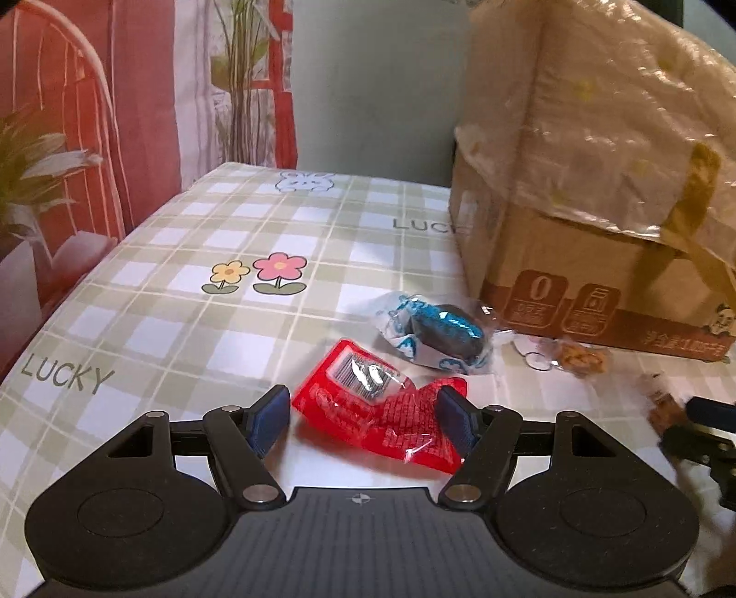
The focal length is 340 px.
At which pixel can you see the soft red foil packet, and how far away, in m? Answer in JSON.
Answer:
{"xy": [381, 409], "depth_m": 0.153}

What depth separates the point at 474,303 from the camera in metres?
0.212

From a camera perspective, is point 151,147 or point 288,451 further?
point 151,147

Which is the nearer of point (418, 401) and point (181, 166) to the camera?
point (418, 401)

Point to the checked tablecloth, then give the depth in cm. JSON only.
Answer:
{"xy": [137, 294], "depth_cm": 22.1}

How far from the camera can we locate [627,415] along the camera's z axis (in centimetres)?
16.4

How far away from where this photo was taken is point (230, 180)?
0.399m

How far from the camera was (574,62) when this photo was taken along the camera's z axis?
10.2 centimetres

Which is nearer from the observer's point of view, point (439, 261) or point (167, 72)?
point (439, 261)

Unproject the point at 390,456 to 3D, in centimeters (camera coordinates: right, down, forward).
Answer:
(1.2, 6.4, 14.1)

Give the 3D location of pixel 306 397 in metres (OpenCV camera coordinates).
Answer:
(-0.026, 0.040, 0.154)

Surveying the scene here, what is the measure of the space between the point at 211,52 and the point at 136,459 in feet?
1.758

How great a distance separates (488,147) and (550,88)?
6.6cm

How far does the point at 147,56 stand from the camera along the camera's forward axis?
0.256 m

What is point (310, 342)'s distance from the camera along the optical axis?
0.656 ft

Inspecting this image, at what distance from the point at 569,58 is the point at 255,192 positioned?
0.341 meters

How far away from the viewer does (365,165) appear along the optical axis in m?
1.243

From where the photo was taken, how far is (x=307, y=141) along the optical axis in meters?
1.024

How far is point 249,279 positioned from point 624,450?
0.789ft
